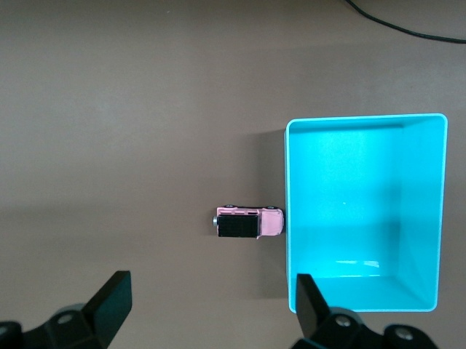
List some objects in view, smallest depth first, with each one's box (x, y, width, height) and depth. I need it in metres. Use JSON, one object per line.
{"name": "pink toy car", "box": [213, 205, 71, 33], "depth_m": 0.505}
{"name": "blue plastic bin", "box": [285, 113, 162, 199], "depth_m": 0.537}

